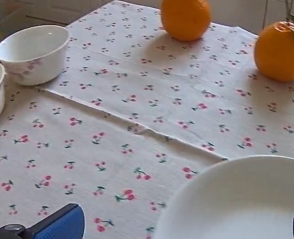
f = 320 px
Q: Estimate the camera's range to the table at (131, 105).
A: Around 39.4 centimetres.
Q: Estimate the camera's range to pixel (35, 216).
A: Around 28.0 centimetres.
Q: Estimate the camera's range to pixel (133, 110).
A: Around 38.8 centimetres.
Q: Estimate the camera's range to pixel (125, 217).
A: Around 27.7 centimetres.
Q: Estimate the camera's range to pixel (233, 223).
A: Around 25.7 centimetres.
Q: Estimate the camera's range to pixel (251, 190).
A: Around 26.4 centimetres.
